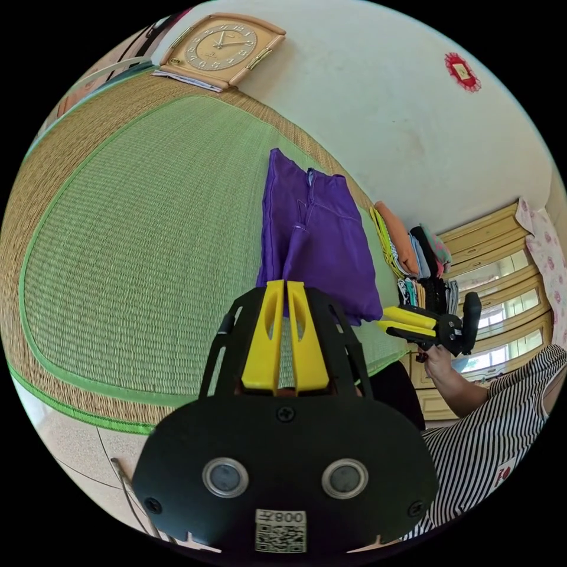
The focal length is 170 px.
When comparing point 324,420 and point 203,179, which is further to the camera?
point 203,179

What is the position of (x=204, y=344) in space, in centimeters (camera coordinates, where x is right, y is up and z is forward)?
(-9.2, -6.4, 17.1)

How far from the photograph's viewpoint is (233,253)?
0.228 m

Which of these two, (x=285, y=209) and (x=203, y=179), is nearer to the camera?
(x=203, y=179)

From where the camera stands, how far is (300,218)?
32.2cm

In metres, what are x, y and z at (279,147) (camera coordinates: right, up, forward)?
(-0.015, 0.427, 0.397)

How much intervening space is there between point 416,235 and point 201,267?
4.764 ft

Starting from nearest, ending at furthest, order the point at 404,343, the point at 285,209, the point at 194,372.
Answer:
the point at 194,372 → the point at 285,209 → the point at 404,343

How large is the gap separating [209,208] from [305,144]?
599mm

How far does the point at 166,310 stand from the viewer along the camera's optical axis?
15.3 cm

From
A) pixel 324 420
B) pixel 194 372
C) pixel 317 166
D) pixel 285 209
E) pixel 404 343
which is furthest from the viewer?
pixel 404 343

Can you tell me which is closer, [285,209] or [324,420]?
[324,420]

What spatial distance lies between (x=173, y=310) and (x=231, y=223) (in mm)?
153

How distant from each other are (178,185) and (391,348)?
75.0 cm

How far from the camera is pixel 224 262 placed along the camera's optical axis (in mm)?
216

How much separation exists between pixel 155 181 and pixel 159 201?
0.138 ft

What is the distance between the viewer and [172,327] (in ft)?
0.500

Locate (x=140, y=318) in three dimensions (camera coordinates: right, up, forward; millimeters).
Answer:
(-149, -31, 132)

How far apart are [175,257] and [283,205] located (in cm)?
21.3

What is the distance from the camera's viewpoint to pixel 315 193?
381mm

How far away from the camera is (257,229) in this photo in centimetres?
26.8

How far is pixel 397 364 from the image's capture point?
1.693 feet

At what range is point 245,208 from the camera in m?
0.263
